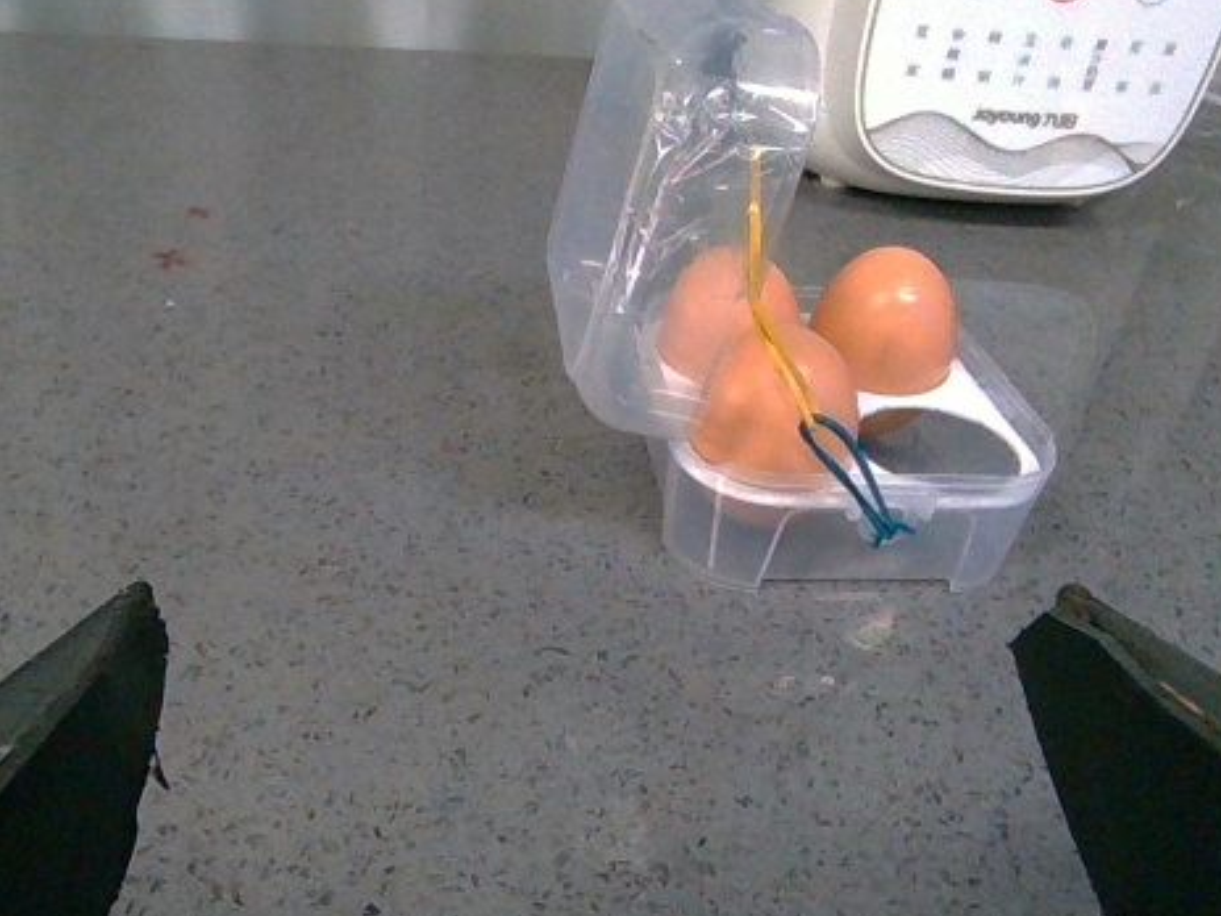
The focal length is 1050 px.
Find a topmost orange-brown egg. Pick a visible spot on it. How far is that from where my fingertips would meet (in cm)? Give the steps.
Where the fingertips would meet: pixel (591, 625), depth ≈ 10.2 cm
Topmost orange-brown egg: pixel (888, 306), depth ≈ 28.8 cm
Ahead = object depth - fingertip depth = 28.8 - 10.2 = 18.6 cm
Right of the fingertips ≈ 9.8 cm
Down from the fingertips ≈ -4.8 cm
Distance = √(ahead² + right² + down²) = √(18.6² + 9.8² + (-4.8)²) = 21.6 cm
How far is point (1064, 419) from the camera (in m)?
0.352
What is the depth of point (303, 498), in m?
0.290
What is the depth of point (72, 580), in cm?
25.9
